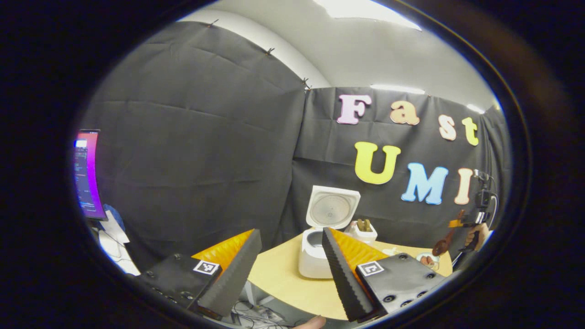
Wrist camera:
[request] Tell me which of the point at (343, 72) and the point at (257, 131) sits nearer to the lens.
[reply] point at (257, 131)
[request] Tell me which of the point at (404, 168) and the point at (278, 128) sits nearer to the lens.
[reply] point at (404, 168)
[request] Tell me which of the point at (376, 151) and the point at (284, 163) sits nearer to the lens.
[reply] point at (376, 151)
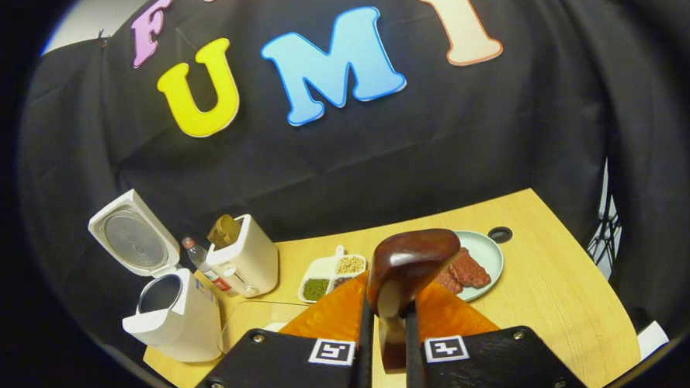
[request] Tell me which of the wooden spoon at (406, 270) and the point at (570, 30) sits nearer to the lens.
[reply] wooden spoon at (406, 270)
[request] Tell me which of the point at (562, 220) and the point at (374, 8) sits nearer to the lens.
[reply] point at (374, 8)
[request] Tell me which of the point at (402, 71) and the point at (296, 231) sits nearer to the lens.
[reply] point at (402, 71)
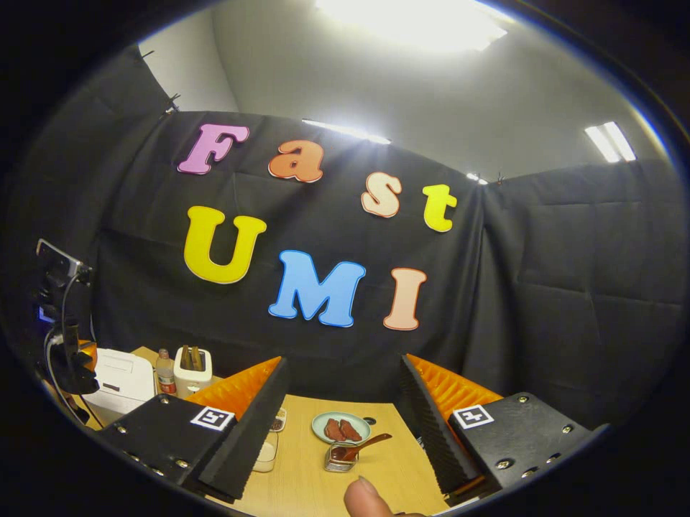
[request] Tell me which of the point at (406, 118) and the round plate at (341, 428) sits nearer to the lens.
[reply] round plate at (341, 428)
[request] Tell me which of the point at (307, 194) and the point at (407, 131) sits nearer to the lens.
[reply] point at (307, 194)
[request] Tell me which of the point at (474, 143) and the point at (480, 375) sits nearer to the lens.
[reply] point at (480, 375)
